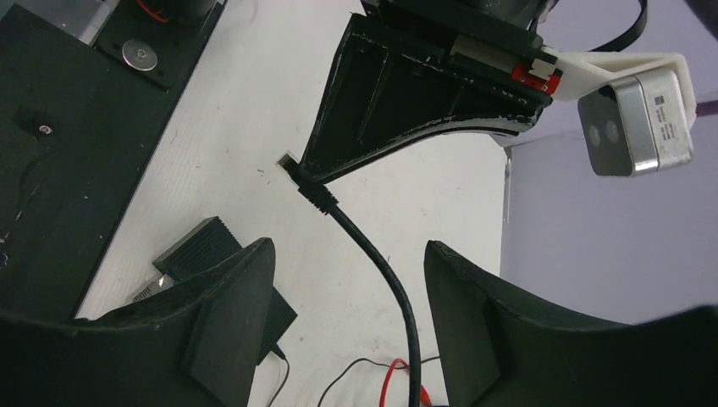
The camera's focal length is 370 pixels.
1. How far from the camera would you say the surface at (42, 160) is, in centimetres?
28.7 centimetres
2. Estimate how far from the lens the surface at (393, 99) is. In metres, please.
0.181 metres
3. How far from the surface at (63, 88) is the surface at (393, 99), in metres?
0.293 metres
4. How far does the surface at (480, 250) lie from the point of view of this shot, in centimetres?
75.2 centimetres
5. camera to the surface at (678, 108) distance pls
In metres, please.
0.146 metres
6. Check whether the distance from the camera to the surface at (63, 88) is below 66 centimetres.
yes
